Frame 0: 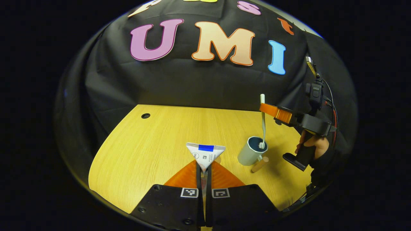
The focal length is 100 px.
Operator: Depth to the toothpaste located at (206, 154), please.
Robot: Roughly 4.8in.
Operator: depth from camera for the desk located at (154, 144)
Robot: Roughly 15.2in.
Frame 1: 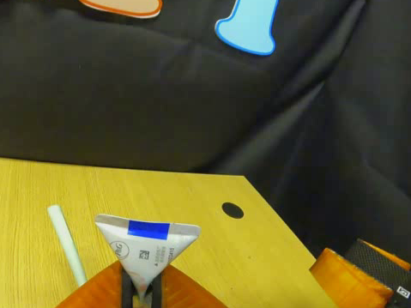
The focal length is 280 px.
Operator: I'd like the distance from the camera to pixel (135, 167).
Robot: Roughly 24.4in.
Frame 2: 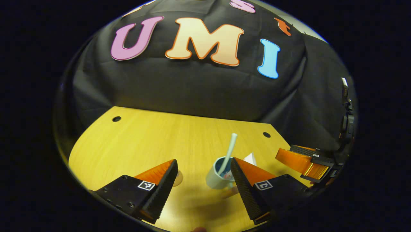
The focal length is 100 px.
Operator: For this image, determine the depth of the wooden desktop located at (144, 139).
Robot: Roughly 14.7in.
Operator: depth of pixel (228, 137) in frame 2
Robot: Roughly 19.4in.
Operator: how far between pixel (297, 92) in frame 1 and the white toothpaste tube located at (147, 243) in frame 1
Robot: Roughly 27.9in.
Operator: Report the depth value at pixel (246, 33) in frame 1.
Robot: Roughly 20.5in.
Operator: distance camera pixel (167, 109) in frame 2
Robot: Roughly 22.0in.
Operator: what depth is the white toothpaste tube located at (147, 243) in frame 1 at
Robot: Roughly 4.8in.
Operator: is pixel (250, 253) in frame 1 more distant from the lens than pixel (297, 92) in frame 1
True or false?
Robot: False.
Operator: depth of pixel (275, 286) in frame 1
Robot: Roughly 18.5in.
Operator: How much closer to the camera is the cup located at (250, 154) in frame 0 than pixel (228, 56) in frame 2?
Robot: 4.1in.
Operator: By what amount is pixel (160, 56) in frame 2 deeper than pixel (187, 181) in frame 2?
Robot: Roughly 4.2in.
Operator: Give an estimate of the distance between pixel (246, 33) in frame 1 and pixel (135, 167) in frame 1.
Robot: Roughly 16.5in.
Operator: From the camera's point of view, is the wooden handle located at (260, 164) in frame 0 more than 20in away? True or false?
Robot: False.
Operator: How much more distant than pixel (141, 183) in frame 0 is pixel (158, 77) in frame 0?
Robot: Roughly 10.8in.
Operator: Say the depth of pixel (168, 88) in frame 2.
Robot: Roughly 18.9in.
